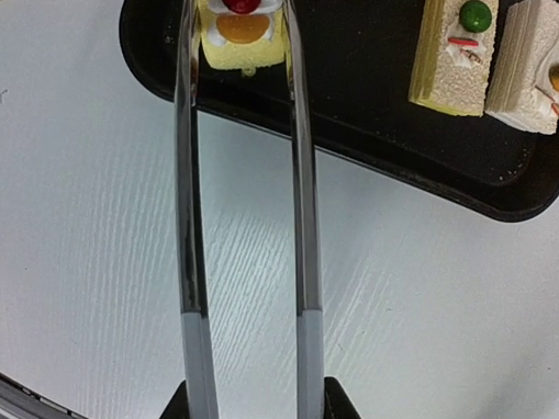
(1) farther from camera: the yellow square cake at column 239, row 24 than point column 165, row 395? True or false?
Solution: False
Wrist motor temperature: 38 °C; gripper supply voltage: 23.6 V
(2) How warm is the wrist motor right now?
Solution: The wrist motor is at 38 °C.
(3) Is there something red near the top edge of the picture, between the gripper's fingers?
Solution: Yes, there is a shiny red topping there.
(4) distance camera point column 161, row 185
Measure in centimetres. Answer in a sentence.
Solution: Point column 161, row 185 sits 19.3 centimeters from the camera.
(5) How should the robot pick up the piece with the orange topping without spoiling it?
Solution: Grip it gently by its sides so the soft body and toppings don't get squashed.
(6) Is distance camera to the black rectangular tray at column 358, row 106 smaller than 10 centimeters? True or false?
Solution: False
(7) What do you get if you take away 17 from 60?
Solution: It's 43.
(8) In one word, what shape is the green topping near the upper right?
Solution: Round
